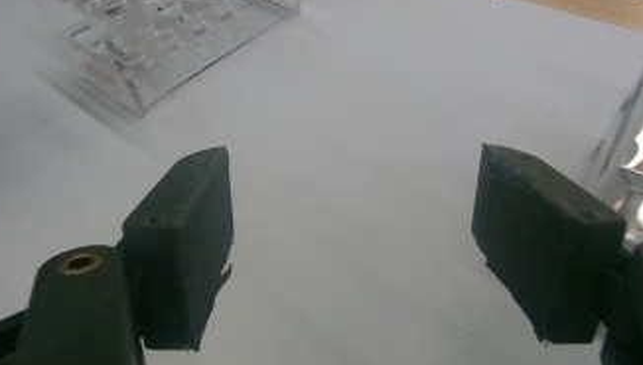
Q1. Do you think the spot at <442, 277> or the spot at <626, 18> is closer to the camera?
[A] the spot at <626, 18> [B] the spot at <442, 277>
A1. B

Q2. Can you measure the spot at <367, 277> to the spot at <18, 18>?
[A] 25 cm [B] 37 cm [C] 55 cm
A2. B

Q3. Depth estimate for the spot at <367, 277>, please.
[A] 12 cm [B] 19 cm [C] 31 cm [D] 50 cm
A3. B

